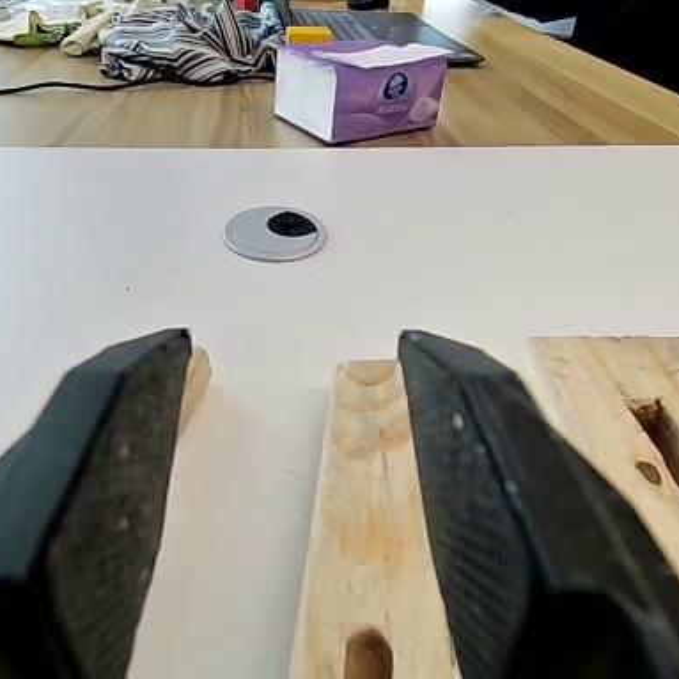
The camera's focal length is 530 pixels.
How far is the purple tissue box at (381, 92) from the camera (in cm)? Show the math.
Real size ≈ 15.2 cm
Edge pixels: (275, 92), (442, 92)
Size in the image = 442 − 275 = 167 px
Depth = focal length × real size / size in the image = 530 × 15.2 / 167 = 48.2 cm
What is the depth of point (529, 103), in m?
0.570
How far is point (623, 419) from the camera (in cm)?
17.0
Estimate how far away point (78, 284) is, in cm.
26.4
